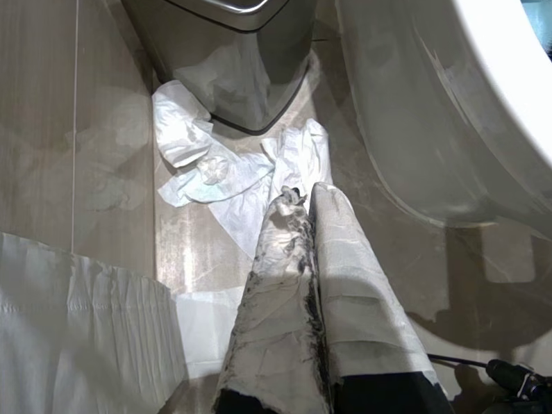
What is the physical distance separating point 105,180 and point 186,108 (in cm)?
14.2

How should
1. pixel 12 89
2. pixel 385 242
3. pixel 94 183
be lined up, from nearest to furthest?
pixel 12 89 → pixel 94 183 → pixel 385 242

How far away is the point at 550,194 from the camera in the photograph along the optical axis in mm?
231

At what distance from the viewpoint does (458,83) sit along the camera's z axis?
0.849 ft

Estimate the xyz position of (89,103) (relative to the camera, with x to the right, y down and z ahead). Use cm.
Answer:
(-19.9, -11.0, 47.5)

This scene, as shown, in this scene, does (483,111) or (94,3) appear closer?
(483,111)

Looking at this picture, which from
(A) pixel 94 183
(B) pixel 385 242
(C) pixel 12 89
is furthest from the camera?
(B) pixel 385 242

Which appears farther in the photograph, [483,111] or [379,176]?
[379,176]

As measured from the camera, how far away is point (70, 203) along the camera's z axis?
423mm

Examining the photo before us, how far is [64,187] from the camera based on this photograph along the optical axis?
0.415 meters

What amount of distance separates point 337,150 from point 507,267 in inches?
12.24

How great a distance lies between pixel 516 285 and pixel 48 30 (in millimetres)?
679

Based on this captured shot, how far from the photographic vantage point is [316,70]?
74.9cm

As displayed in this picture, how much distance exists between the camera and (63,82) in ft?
1.372

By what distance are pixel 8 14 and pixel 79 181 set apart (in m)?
0.161

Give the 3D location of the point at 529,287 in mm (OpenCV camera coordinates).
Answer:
(375, 119, 669)

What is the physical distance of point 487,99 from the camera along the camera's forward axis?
0.789ft

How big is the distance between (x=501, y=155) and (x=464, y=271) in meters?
0.470

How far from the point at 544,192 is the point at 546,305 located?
523 mm

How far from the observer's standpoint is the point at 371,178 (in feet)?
2.300

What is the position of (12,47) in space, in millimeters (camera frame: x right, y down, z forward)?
(-202, -122, 341)

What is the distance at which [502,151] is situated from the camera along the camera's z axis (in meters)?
0.247

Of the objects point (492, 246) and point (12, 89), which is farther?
point (492, 246)
